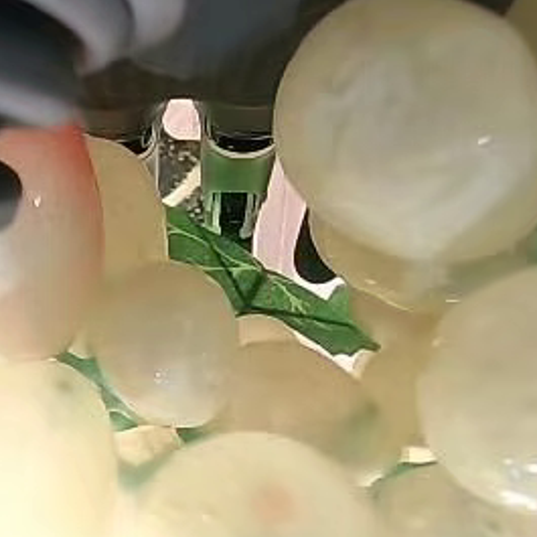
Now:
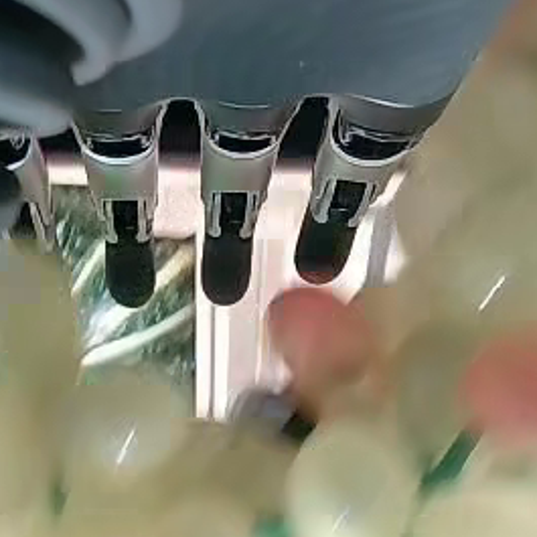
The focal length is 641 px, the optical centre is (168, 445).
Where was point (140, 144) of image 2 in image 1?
on the gripper
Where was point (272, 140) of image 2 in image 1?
on the gripper
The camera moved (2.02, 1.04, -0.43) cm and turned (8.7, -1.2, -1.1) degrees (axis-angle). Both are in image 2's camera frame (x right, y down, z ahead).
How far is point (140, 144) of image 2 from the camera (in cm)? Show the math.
Same point in image 1: it moves with the camera, so can't triangulate
Depth by eye ~ 12.0 cm
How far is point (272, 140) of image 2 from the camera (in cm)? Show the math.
Same point in image 1: it moves with the camera, so can't triangulate
Depth by eye ~ 13.4 cm
